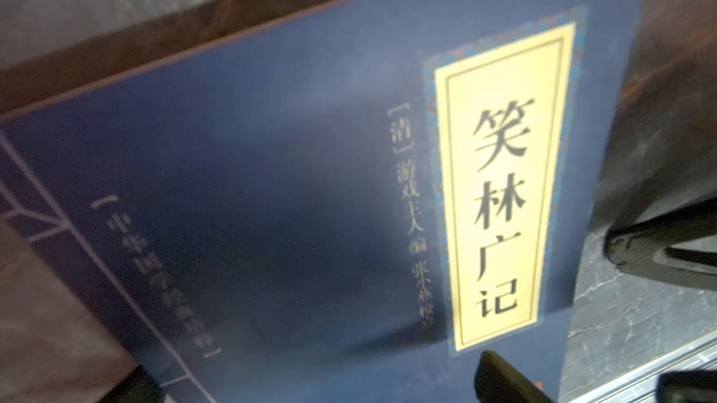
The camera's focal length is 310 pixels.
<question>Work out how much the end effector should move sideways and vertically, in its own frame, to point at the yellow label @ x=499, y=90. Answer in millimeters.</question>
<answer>Shift 41 millimeters to the right and 75 millimeters up.</answer>
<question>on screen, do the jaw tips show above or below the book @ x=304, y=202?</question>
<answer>The jaw tips appear below the book @ x=304, y=202 in the image.</answer>
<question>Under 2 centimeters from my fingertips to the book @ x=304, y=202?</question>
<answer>no</answer>
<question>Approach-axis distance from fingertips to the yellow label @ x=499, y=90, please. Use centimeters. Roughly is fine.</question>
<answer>Close to 1 centimeter.</answer>
